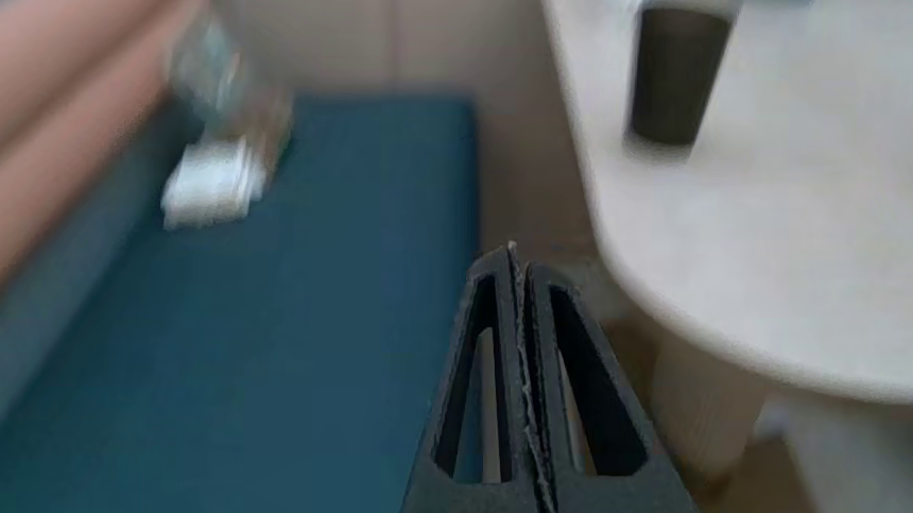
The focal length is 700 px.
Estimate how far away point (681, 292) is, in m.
0.422
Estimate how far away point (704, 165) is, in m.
0.555
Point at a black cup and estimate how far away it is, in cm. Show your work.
Location: (683, 34)
Edge pixels: (664, 144), (688, 8)
Size in pixels = √((688 - 664)² + (144 - 8)²) = 138 px
True size ≈ 10.4 cm
Depth = focal length · true size / size in pixels = 700 · 10.4 / 138 = 52.8 cm
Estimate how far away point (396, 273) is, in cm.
87.5
